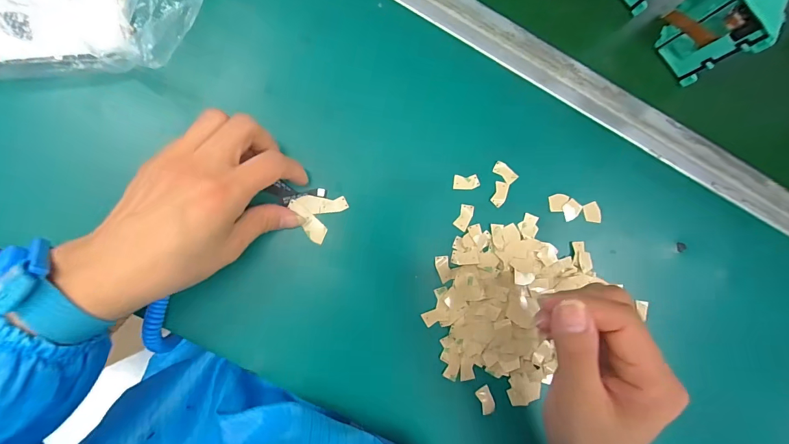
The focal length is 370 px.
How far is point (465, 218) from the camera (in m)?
0.286
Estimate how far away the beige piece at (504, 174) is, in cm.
29.4
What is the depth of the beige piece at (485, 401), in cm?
28.2
